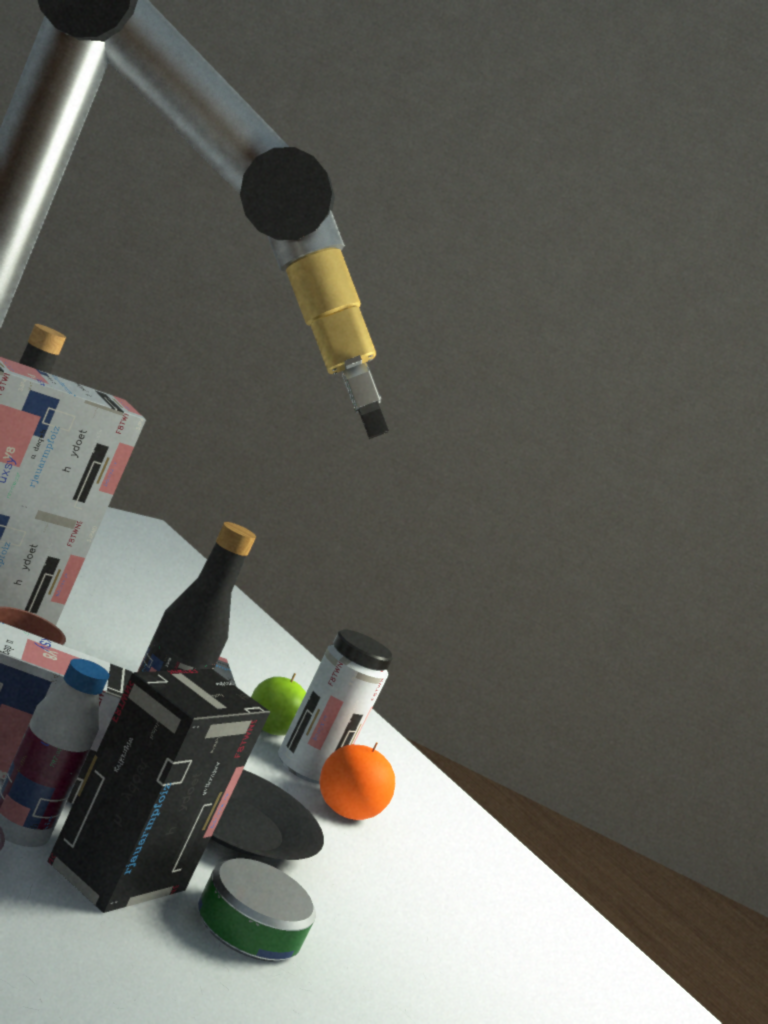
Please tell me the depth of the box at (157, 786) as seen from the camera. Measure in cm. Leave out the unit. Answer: 90.3
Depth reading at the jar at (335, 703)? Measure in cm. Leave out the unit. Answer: 128.0
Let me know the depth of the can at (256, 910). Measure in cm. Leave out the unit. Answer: 94.6
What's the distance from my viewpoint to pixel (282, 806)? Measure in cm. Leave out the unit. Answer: 118.2
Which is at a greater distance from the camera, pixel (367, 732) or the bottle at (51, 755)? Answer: pixel (367, 732)
